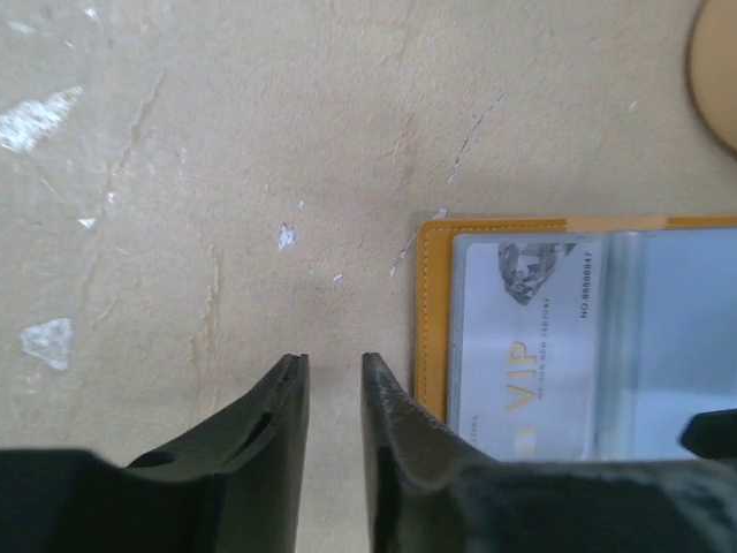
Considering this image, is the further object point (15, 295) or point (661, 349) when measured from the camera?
point (661, 349)

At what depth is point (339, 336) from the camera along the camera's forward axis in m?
0.18

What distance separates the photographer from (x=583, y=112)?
0.18m

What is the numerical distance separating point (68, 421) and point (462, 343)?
138 millimetres

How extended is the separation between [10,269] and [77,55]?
0.231 ft

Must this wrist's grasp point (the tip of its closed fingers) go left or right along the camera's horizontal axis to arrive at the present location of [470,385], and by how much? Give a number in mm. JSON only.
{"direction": "right", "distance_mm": 47}

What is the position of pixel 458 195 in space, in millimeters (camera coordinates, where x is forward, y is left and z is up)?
(179, -33, 29)

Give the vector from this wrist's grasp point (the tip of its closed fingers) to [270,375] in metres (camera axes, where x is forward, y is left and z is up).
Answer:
(-0.028, 0.014, 0.002)

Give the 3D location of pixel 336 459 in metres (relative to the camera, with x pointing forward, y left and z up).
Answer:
(0.184, 0.012, -0.068)

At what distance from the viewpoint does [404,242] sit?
0.584 feet

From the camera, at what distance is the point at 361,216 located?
0.570 feet

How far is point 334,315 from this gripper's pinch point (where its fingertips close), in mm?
32

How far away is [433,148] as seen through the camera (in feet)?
0.58

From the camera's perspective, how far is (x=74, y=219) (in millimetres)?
157

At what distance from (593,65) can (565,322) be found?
0.10 meters

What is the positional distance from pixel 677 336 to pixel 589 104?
0.314ft

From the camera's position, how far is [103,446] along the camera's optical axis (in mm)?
168

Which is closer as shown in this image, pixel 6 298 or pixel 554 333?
pixel 6 298

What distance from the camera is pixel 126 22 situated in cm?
15.2

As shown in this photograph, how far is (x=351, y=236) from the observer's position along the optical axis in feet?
0.57

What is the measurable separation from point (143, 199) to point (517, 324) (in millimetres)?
136

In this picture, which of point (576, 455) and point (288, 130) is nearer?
point (288, 130)

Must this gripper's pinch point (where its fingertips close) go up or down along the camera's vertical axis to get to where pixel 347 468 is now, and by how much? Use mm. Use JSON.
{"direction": "down", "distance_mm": 46}

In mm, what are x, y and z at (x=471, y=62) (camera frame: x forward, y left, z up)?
(174, -36, 75)

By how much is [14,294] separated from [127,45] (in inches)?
3.43
